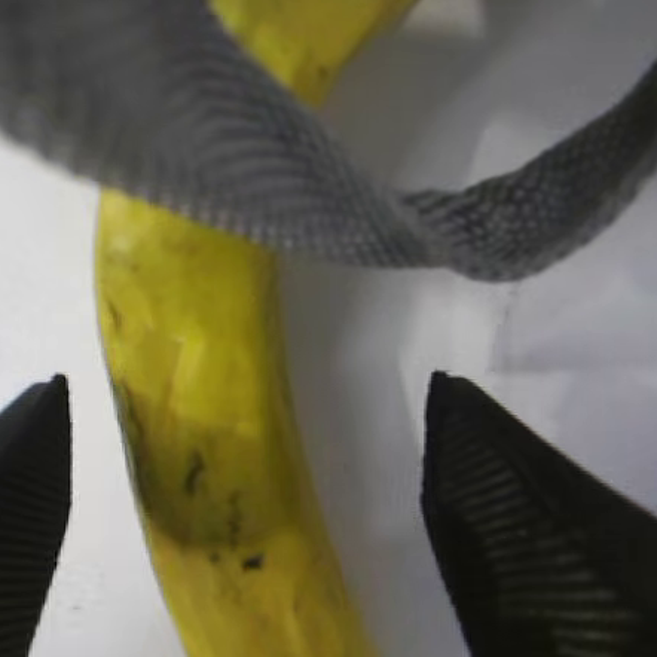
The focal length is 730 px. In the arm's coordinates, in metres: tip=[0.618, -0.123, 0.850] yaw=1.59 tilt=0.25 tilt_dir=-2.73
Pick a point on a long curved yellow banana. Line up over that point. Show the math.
Long curved yellow banana: at (204, 451)
Going straight down, the gripper lands at: (243, 426)
Gap right in the image ≈ -0.006 m
Gap up in the image ≈ -0.004 m
Image right, in the arm's axes = (cos(yaw), sin(yaw)) = (cos(1.59), sin(1.59)) = (-0.019, 1.000)
Image up, in the arm's axes = (-sin(yaw), cos(yaw)) = (-1.000, -0.019)
Move = gap right × image right + gap up × image up = -0.006 × (-0.019, 1.000) + (-0.004) × (-1.000, -0.019) = (0.004, -0.006) m
Goal = tip + move = (0.618, -0.123) + (0.004, -0.006) = (0.622, -0.129) m
Length of the move = √(0.004² + (-0.006)²) = 0.007 m
Lined up before the move (within 0.02 m)? 0.007 < 0.02, so yes
